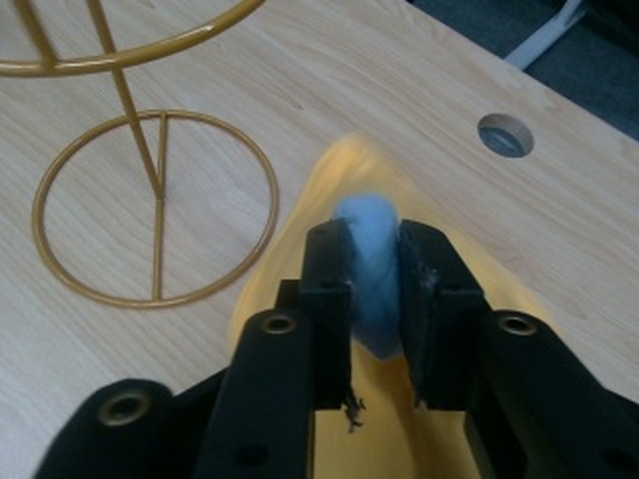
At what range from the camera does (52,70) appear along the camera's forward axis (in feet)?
0.377

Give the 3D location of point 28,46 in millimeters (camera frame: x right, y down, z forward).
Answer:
(-236, -157, 356)

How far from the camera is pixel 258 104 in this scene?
35.1 cm

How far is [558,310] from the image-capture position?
29.3 cm

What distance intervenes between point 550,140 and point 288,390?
1.265 ft

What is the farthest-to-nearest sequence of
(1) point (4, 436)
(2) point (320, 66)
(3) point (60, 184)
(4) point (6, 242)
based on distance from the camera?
(2) point (320, 66) > (3) point (60, 184) > (4) point (6, 242) > (1) point (4, 436)

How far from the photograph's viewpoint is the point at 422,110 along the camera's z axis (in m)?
0.367

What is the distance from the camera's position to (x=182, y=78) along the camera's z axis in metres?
0.356

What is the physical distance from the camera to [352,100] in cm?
36.4

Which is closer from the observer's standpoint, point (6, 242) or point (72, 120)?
point (6, 242)

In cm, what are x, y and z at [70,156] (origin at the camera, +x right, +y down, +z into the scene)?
(-17.7, -5.9, 31.1)

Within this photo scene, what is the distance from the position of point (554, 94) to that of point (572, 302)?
0.206 meters

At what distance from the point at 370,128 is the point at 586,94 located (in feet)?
4.146

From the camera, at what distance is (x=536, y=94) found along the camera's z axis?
1.284 ft

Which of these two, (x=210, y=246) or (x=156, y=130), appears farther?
(x=156, y=130)

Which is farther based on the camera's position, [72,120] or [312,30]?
[312,30]

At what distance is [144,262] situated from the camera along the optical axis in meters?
0.278

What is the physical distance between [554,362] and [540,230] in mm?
296

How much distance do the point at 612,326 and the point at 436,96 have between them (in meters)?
0.226

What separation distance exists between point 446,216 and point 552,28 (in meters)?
1.421

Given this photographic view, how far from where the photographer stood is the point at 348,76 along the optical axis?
0.376 m

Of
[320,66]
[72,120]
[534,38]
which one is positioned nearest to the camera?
[72,120]

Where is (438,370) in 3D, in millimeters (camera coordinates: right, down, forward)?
(22, 24, 79)
